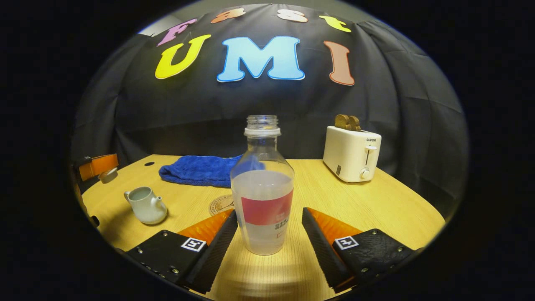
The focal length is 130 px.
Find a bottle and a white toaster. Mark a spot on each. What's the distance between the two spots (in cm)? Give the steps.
Bottle: at (262, 172), depth ≈ 10.2 cm
White toaster: at (352, 146), depth ≈ 31.0 cm
Offset across the image ≈ 23.3 cm
Depth offset = 31.0 − 10.2 = 20.8 cm
Distance = √(offset across the image² + depth offset²) = √(23.3² + 20.8²) = 31.2 cm
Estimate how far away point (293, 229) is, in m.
0.19
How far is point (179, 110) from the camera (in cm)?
53.6
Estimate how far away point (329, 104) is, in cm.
50.6
